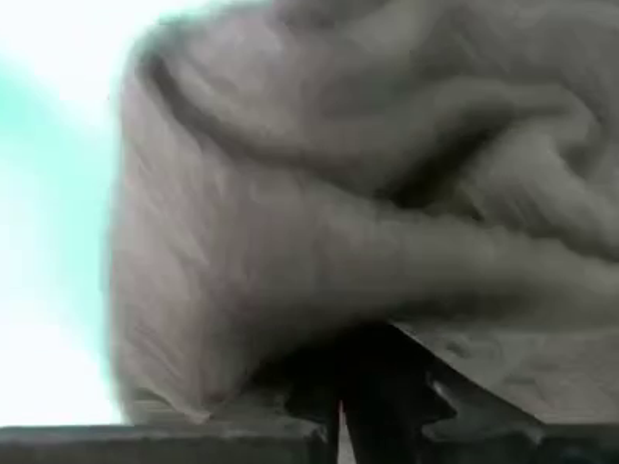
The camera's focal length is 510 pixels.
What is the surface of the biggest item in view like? Soft, with folds and creases
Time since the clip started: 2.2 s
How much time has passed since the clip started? 2.2 s
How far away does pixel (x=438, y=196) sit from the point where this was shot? Looks like 11.5 cm.
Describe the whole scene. A crumpled grey-brown cloth fills most of the view, close to the camera and somewhat blurred. Dark gripper parts are at the bottom edge, and the left side is a bright white and pale turquoise background.
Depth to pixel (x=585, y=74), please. Pixel (x=585, y=74) sits about 11.6 cm away.
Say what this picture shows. It is a close-up of a bunched-up grey-brown cloth above a dark gripper, with a bright area to the left.
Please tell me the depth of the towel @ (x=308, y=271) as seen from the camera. 10.6 cm or so.
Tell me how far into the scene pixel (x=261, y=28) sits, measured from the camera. Roughly 11.5 cm.
